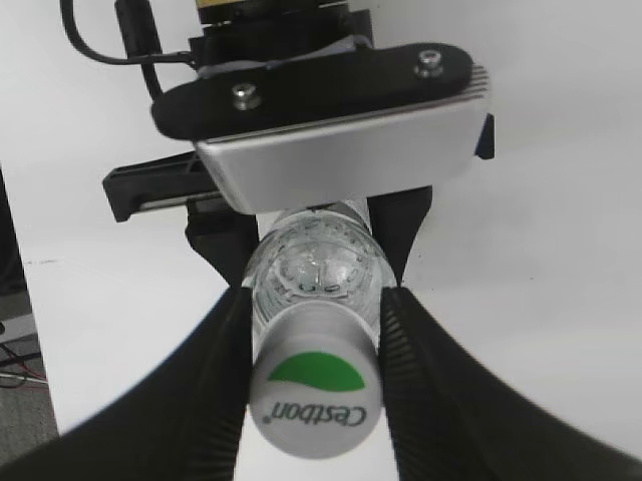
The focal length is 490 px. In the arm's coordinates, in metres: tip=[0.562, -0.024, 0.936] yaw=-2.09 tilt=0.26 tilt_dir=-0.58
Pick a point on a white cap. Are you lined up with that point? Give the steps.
White cap: at (313, 396)
Going straight down, the gripper lands at: (318, 325)
Gap right in the image: about -0.002 m
Gap up in the image: about -0.010 m
Image right, in the arm's axes = (cos(yaw), sin(yaw)) = (cos(-2.09), sin(-2.09)) = (-0.496, -0.868)
Image up, in the arm's axes = (-sin(yaw), cos(yaw)) = (0.868, -0.496)
Move = gap right * image right + gap up * image up = -0.002 * (-0.496, -0.868) + (-0.010) * (0.868, -0.496) = (-0.008, 0.007) m
New position = tip + move = (0.562, -0.024) + (-0.008, 0.007) = (0.554, -0.017) m
Length of the move = sqrt((-0.008)^2 + 0.007^2) = 0.011 m
Lined up (within 0.02 m)? 0.011 < 0.02, so yes
